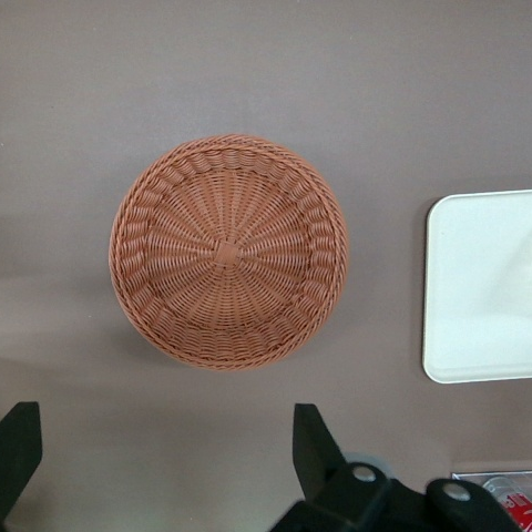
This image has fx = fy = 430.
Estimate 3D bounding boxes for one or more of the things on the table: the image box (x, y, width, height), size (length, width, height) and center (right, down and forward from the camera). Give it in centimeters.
round wicker basket: [110, 135, 238, 235], [28.1, 27.9, 5.9], [-4.9, -1.3, 54.9] cm

